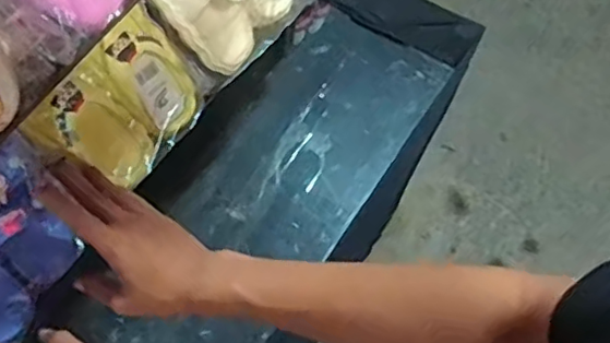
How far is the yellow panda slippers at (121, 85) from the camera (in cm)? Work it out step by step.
Opposite edges: (163, 29), (45, 153)
Physical span ≈ 18.0 cm
Apparent span = √((163 − 45)² + (153 − 29)²) = 171 px
Focal length ≈ 650 px
Distance from the camera = focal length × physical span ÷ apparent span = 650 × 18.0 ÷ 171 = 68.4 cm
